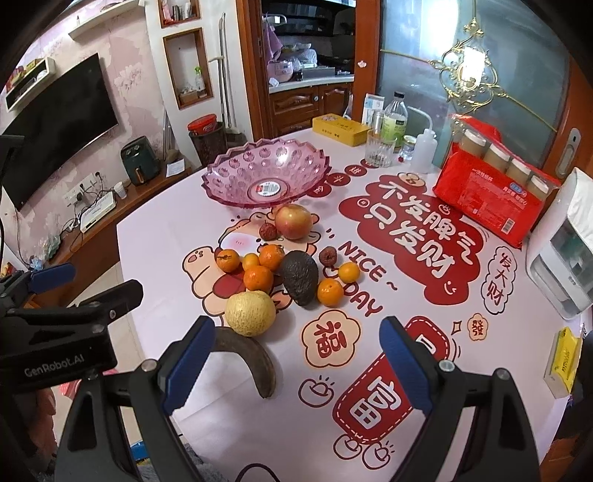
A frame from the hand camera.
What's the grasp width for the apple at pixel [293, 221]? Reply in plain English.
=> In reality, the apple at pixel [293, 221] is 6.5 cm wide.
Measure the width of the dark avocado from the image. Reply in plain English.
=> In reality, the dark avocado is 5.1 cm wide.
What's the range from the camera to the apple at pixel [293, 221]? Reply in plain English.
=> The depth of the apple at pixel [293, 221] is 37.2 cm.
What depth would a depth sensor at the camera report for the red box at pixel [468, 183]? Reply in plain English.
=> Measured from the camera, the red box at pixel [468, 183] is 38.9 cm away.
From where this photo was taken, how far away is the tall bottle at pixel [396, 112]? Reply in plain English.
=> Measured from the camera, the tall bottle at pixel [396, 112] is 52.1 cm away.
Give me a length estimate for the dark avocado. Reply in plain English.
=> From one end to the other, the dark avocado is roughly 7.8 cm.
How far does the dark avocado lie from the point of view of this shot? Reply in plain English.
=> Measured from the camera, the dark avocado is 31.4 cm away.
